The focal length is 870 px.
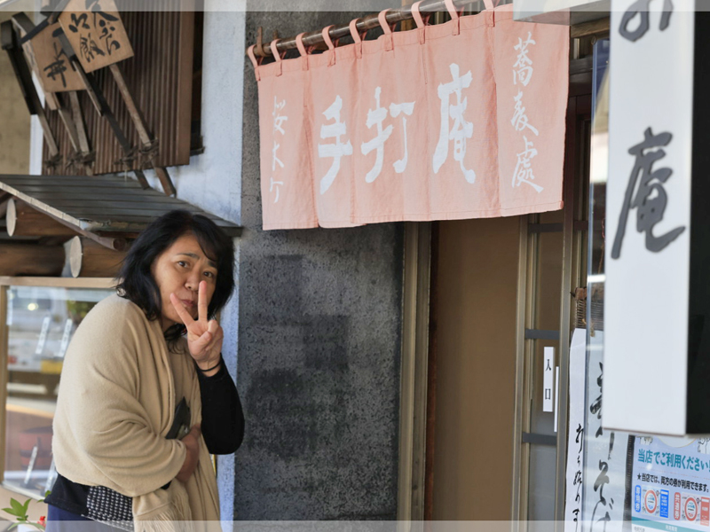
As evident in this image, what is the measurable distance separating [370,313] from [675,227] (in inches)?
146

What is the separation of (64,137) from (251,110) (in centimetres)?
255

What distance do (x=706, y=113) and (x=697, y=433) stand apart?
2.21ft

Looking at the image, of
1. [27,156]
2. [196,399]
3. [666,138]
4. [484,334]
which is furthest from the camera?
[27,156]

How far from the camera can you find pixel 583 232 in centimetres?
455

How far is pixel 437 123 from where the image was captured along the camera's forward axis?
4.27m

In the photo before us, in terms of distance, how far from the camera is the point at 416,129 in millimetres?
4371

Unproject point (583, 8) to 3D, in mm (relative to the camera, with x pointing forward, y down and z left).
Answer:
(2771, -820, -727)

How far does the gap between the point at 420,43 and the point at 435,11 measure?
20 centimetres

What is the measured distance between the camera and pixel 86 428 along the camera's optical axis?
328cm

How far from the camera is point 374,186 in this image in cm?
457

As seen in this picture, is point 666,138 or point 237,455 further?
point 237,455

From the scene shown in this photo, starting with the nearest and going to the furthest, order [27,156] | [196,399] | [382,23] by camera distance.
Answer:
[196,399] < [382,23] < [27,156]

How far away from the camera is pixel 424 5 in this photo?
422 cm

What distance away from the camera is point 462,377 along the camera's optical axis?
533 centimetres

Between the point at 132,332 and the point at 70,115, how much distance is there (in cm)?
392

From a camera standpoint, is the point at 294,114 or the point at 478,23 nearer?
the point at 478,23

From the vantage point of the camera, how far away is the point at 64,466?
345cm

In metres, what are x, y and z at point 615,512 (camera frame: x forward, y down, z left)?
(3.56, 1.01, -1.06)

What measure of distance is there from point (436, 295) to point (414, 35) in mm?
1799

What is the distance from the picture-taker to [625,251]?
1.95 metres

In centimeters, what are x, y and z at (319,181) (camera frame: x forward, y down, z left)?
(487, -47, 20)

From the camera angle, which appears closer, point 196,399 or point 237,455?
point 196,399
